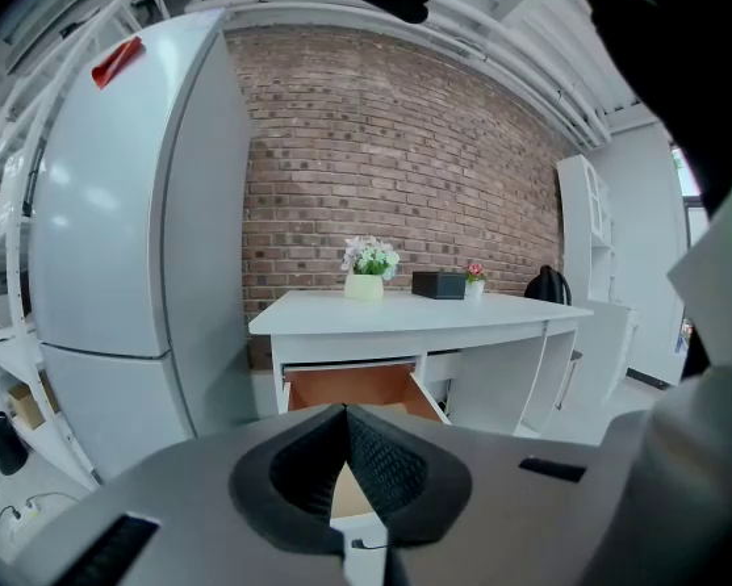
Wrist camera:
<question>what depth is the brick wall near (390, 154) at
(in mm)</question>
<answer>approximately 908 millimeters</answer>
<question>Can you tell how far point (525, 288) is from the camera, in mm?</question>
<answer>approximately 1273 millimeters</answer>
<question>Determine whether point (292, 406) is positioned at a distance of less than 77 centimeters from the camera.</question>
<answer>yes</answer>
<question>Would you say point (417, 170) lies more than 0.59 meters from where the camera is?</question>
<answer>yes</answer>
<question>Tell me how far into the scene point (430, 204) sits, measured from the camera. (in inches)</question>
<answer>approximately 39.1 inches</answer>
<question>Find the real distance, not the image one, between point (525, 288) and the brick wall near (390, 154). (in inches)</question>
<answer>approximately 50.4 inches</answer>
